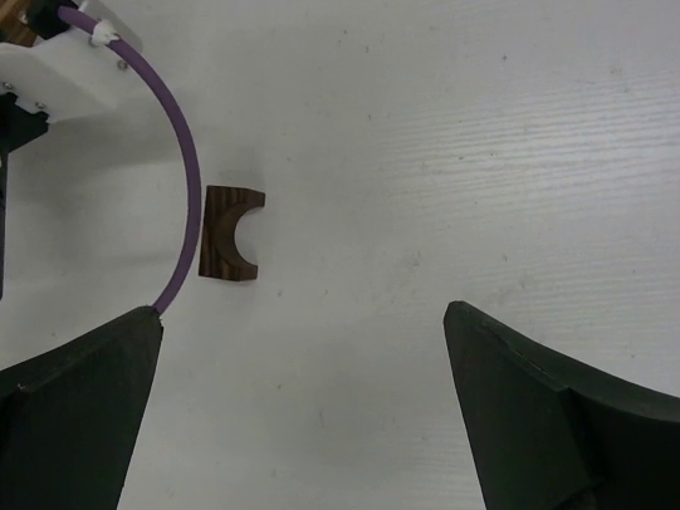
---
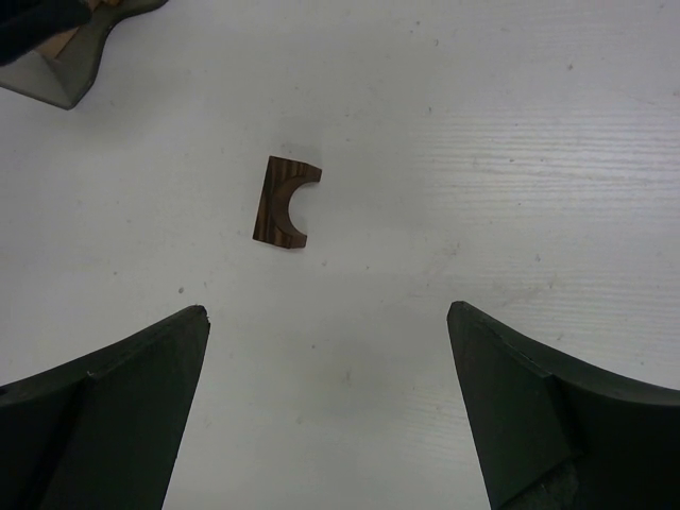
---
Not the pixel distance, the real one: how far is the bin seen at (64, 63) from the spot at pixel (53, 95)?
1.1 inches
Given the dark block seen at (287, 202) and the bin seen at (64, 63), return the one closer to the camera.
the dark block
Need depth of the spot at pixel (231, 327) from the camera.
13.3 inches
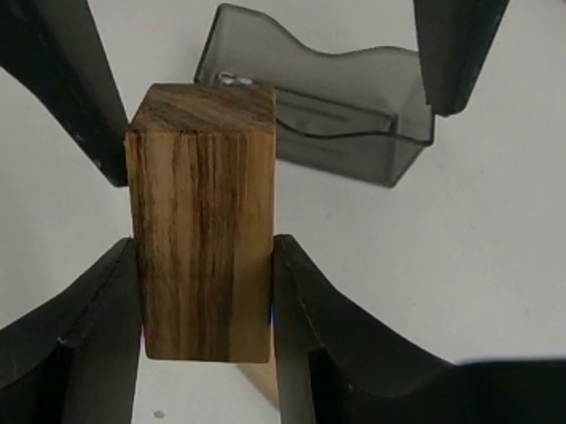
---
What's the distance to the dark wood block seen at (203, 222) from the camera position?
5.2 inches
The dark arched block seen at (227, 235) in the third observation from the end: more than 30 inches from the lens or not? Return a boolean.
false
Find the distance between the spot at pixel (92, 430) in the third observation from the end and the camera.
4.0 inches
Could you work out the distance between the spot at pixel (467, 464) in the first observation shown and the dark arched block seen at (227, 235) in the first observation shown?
8.3 inches
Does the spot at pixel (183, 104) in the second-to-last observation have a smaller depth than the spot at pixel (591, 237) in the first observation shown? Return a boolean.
false
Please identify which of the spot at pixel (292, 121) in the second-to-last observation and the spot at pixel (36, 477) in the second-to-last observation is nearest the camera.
the spot at pixel (36, 477) in the second-to-last observation
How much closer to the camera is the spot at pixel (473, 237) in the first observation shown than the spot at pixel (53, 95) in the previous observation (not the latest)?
2.7 inches
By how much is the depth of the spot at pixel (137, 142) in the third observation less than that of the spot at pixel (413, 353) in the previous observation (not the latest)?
6.9 inches
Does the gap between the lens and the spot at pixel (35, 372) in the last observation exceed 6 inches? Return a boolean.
false
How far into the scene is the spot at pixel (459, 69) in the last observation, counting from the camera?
5.4 inches
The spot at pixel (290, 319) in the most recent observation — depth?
4.3 inches
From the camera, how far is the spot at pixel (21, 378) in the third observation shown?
2.7 inches
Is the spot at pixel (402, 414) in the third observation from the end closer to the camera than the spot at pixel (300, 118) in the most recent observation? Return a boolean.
true
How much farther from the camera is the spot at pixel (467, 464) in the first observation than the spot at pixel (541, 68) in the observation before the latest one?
1.8 inches
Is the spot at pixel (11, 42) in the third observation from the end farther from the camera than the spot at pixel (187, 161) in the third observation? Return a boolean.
true
